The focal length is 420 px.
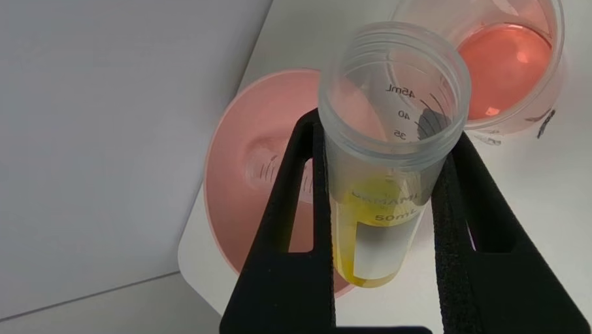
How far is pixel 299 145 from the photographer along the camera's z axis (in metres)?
0.115

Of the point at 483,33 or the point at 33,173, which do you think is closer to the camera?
the point at 483,33

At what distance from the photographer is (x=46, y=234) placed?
329 millimetres

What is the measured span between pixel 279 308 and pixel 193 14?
296 millimetres

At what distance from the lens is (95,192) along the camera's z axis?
1.121 ft

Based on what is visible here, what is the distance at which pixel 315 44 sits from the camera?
34.6cm

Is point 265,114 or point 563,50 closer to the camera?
point 563,50

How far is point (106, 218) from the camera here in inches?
14.23

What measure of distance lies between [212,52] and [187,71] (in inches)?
1.02

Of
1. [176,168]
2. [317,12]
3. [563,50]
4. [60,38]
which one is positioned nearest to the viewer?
[563,50]

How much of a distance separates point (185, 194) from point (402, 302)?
22.3 cm

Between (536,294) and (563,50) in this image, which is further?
(563,50)

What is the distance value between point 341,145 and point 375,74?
0.026 m

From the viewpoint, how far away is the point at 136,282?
42.7 cm

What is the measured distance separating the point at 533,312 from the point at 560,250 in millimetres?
228

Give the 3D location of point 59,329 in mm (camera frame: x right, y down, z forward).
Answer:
(-196, 134, 382)

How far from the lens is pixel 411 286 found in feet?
1.019

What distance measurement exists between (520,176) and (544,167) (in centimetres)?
1.6

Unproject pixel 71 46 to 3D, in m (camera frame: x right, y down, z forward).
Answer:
(-0.139, -0.075, 0.273)

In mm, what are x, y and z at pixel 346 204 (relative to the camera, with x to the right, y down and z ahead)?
(14, 10, 116)

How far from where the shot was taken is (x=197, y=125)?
1.255ft

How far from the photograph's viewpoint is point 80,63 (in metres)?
0.281

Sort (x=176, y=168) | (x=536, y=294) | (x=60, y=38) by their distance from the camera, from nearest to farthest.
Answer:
(x=536, y=294) < (x=60, y=38) < (x=176, y=168)
